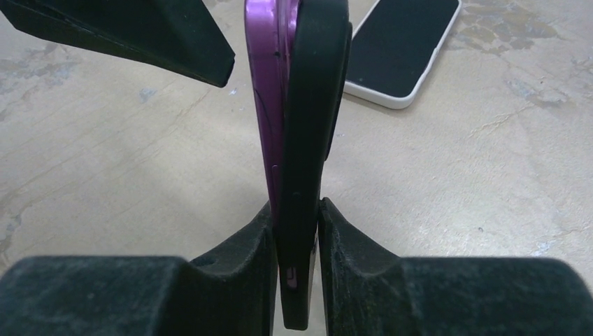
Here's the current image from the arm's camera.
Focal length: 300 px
the point at (289, 180) further from lens than the point at (72, 162)
Yes or no? -> No.
What's the range from the camera to the point at (263, 58)? -> 7.2 centimetres.
Find the depth of the point at (501, 15). -> 28.7 centimetres.
Tell me the distance from the camera to the point at (375, 16). -> 28.4 centimetres.
